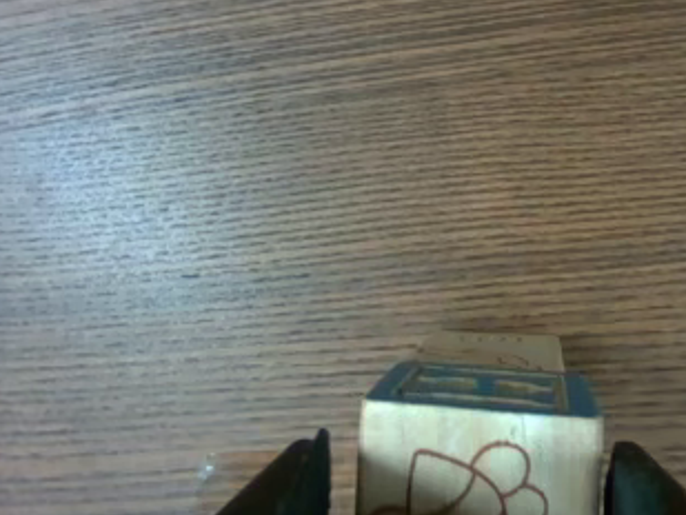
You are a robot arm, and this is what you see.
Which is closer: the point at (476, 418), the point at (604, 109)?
The point at (476, 418) is in front.

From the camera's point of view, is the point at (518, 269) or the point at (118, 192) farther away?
The point at (118, 192) is the more distant one.

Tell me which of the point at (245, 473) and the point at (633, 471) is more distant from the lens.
the point at (245, 473)

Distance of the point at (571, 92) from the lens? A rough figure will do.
I'd say 17 cm.

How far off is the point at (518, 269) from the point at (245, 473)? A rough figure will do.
Estimated: 9 cm.

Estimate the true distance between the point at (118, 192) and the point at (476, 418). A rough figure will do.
The distance is about 14 cm.

